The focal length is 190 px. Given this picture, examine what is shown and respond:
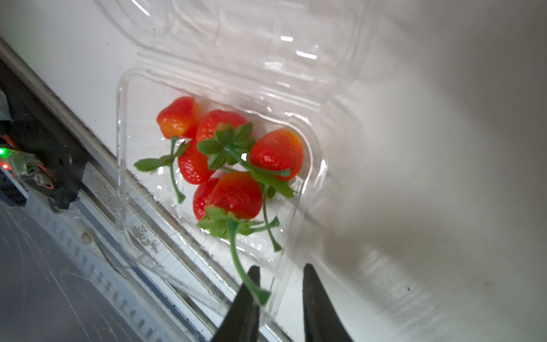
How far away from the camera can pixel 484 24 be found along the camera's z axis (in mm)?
70

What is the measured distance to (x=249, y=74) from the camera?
0.323ft

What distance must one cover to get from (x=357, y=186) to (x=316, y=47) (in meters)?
0.064

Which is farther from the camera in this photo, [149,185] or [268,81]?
[149,185]

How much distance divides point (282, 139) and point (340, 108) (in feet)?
0.100

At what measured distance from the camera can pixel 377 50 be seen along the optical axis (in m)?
0.081

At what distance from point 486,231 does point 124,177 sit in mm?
219

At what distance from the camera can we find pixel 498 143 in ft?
0.248

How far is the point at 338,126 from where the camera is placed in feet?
0.300

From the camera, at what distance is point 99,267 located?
0.593ft

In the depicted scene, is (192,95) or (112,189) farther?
(112,189)

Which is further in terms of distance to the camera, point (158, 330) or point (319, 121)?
point (158, 330)

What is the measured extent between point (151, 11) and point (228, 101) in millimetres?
66

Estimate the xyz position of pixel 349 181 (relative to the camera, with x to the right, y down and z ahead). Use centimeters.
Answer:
(3.8, 0.6, 9.6)

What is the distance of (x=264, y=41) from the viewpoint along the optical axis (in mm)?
93

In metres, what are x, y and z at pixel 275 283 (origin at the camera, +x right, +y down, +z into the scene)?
(0.001, 0.068, 0.122)

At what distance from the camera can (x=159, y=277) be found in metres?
0.157

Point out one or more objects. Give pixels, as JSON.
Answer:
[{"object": "open clear container", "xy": [121, 148]}]
